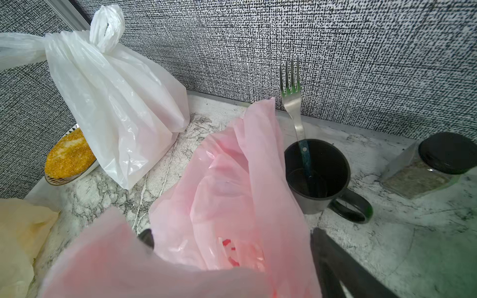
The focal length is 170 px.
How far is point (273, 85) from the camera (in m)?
0.39
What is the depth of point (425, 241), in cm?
23.1
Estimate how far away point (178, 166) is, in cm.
40.2
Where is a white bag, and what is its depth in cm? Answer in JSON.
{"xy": [116, 108], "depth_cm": 30.4}
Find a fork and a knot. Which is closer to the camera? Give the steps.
Fork: pixel (294, 104), depth ≈ 21.3 cm
Knot: pixel (103, 38), depth ≈ 25.4 cm
Comparison: 21.3 < 25.4
Closer to the camera: fork
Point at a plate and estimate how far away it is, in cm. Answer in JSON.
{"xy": [62, 181], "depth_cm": 42.9}
